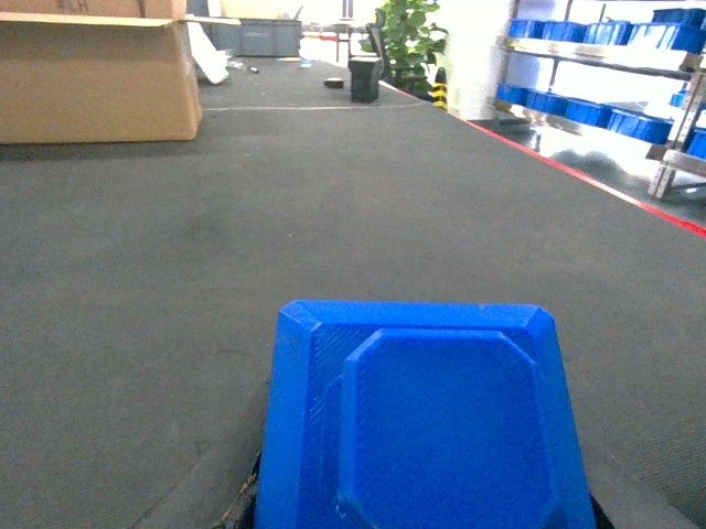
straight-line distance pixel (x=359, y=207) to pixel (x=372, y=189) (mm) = 94
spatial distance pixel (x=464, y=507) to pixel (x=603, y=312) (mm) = 508
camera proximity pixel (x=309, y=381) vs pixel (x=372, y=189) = pixel (x=309, y=381)
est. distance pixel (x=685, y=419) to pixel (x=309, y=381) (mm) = 427
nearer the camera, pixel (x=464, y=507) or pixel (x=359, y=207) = pixel (x=464, y=507)
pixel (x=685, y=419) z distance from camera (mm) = 373
